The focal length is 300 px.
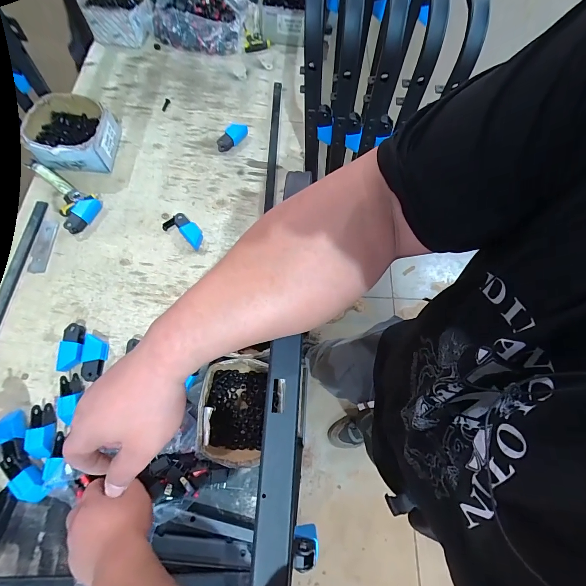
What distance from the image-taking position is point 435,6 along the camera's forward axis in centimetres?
35.9

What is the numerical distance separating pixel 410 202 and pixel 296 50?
1.29 metres

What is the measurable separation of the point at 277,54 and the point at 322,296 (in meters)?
1.26

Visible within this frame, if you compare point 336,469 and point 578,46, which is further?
point 336,469

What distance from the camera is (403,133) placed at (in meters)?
0.23

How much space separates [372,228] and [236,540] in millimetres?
546

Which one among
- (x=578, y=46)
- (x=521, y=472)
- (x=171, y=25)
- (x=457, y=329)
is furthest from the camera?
(x=171, y=25)

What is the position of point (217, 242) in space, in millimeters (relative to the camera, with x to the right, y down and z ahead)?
(-174, -117, 697)

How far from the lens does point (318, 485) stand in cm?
121.6

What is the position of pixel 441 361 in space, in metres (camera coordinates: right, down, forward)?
(0.151, 0.070, 0.307)

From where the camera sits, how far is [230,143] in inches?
32.33

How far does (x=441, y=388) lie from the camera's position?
26.6 cm

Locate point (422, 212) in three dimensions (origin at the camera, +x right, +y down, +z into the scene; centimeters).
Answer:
(9.9, -6.1, 23.0)

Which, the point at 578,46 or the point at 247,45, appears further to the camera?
the point at 247,45

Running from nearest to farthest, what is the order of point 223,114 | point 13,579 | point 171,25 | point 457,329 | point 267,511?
point 267,511
point 457,329
point 13,579
point 223,114
point 171,25

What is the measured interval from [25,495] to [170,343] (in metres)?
0.49

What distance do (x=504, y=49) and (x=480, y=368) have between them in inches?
20.07

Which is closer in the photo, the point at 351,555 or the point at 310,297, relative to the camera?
the point at 310,297

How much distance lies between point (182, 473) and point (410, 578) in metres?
1.17

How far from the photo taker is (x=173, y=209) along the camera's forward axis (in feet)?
2.39

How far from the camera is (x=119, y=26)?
99.3cm

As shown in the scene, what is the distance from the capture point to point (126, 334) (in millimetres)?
611

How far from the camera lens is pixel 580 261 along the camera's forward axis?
0.531 ft
